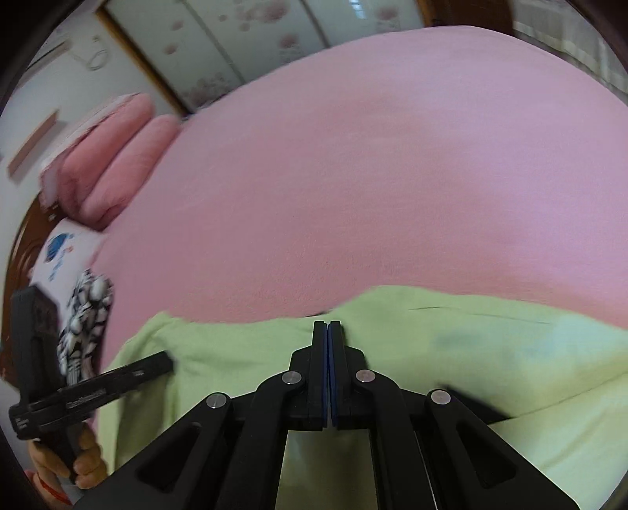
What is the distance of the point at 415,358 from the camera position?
0.359 feet

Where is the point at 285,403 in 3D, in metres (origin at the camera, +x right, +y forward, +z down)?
(-0.010, 0.072, 0.046)

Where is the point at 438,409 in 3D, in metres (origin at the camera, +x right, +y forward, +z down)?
(0.040, 0.061, 0.046)

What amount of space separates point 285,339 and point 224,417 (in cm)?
8.8

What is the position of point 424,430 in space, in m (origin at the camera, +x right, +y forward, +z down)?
(0.037, 0.063, 0.056)

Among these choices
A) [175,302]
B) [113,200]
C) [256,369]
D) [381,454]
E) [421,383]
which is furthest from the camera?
[113,200]

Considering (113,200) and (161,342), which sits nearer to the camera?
(161,342)

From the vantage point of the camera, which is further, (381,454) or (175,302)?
(175,302)

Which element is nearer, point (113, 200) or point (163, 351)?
point (163, 351)

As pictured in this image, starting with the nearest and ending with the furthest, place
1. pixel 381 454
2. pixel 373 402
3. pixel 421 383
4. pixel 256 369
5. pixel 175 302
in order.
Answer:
1. pixel 381 454
2. pixel 373 402
3. pixel 421 383
4. pixel 256 369
5. pixel 175 302

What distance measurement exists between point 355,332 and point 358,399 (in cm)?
6.0

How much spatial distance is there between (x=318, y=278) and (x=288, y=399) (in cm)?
12.2

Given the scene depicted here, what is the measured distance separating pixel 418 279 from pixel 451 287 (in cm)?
2.3

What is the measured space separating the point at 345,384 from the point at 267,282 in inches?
5.67

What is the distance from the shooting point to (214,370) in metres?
0.155

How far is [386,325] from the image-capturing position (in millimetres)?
128

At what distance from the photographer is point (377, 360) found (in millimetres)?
117

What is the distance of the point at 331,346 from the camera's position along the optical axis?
107 mm

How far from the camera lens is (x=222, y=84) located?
158.2 cm

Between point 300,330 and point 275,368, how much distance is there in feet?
0.096

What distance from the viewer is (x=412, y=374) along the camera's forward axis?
0.106m

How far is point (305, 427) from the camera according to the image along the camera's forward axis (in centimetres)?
6.8

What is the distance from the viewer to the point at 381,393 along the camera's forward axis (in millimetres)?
71
